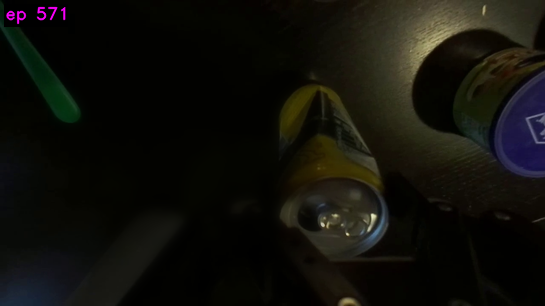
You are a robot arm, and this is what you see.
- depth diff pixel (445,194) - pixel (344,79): 0.054 metres
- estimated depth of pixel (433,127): 0.284 metres
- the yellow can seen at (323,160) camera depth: 0.156 metres
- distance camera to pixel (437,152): 0.295 metres
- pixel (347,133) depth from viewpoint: 0.189 metres
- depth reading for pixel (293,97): 0.253 metres
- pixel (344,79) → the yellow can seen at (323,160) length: 0.130 metres
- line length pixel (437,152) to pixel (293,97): 0.152 metres
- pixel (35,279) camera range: 0.367 metres
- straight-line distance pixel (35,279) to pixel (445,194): 0.469 metres
